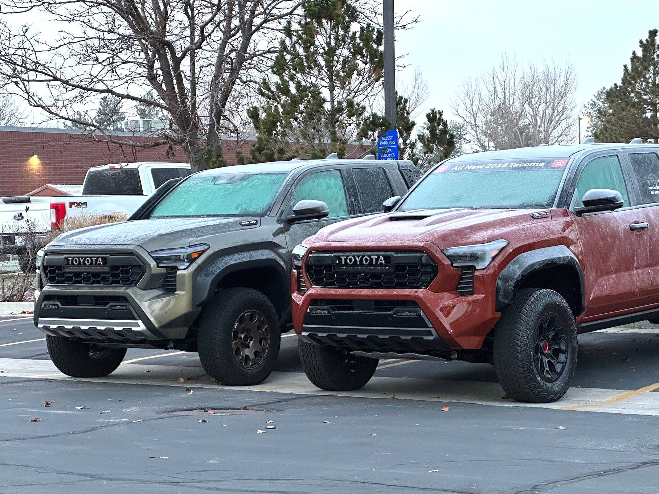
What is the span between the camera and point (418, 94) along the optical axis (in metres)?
54.4

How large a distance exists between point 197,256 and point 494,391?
2696 millimetres

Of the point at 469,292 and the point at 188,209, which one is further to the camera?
the point at 188,209

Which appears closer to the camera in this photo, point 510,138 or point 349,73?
point 349,73

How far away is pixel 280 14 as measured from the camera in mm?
25550

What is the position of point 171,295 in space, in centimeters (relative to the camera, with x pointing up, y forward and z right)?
(-40, 890, -130)

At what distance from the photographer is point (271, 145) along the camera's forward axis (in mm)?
17115

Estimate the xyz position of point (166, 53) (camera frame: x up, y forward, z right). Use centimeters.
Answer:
(454, 2527, -383)

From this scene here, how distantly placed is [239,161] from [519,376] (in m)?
10.4

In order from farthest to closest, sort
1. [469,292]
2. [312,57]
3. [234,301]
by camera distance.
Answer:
[312,57], [234,301], [469,292]

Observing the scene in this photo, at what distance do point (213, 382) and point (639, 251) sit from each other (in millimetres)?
3906

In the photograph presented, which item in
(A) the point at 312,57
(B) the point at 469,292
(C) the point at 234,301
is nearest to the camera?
(B) the point at 469,292

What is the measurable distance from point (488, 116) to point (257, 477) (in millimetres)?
57118

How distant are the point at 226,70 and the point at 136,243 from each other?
16.4 m

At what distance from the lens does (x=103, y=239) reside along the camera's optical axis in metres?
9.21

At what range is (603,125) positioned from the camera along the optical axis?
2335 inches

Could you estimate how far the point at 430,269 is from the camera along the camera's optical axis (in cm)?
778

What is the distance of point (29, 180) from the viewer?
133 feet

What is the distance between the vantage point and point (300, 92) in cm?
1674

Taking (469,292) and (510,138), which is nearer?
(469,292)

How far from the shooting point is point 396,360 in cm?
1141

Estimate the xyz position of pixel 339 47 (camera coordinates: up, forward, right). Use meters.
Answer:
(3.13, 16.88, 0.16)

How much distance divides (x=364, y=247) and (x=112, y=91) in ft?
57.2
